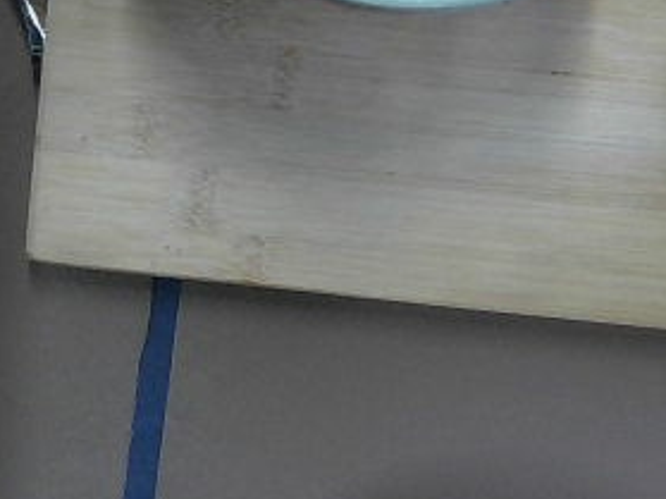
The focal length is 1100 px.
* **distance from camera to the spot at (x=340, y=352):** 351 mm
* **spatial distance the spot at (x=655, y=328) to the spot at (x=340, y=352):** 97 mm
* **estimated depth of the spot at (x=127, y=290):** 338 mm
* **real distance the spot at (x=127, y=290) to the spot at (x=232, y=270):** 33 mm
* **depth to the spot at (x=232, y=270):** 336 mm
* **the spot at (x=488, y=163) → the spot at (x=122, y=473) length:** 147 mm
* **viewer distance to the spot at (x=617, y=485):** 369 mm
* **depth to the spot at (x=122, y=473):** 347 mm
